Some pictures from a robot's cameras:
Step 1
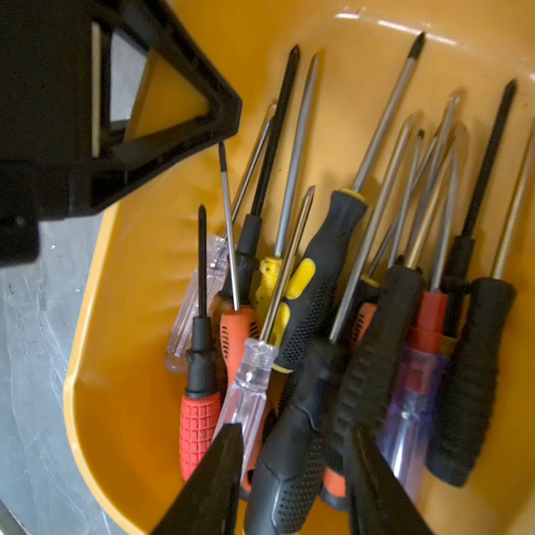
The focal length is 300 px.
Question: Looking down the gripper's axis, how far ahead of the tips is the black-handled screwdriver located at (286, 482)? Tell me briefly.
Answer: Roughly 0.9 centimetres ahead of the tips.

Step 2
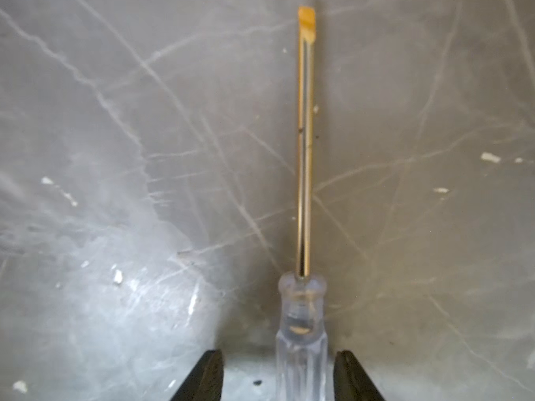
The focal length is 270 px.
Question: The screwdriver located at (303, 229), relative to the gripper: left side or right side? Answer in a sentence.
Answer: For the screwdriver located at (303, 229), it's right.

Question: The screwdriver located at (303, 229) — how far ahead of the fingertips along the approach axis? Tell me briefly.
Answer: 1.4 centimetres forward.

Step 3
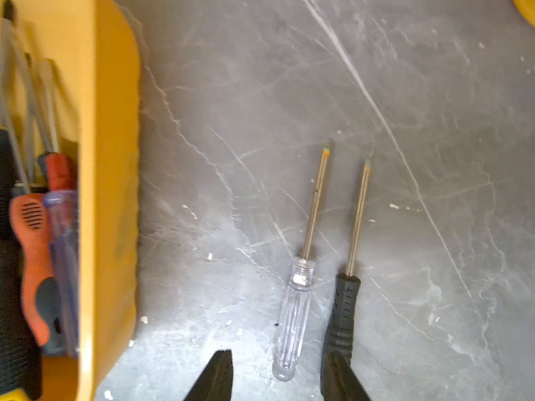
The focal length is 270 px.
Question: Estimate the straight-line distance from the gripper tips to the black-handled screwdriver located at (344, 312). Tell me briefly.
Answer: Looks like 8.6 centimetres.

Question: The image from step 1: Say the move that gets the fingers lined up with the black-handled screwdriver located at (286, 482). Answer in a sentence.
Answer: Translate 0.1 centimetres to the right and 3.7 centimetres down.

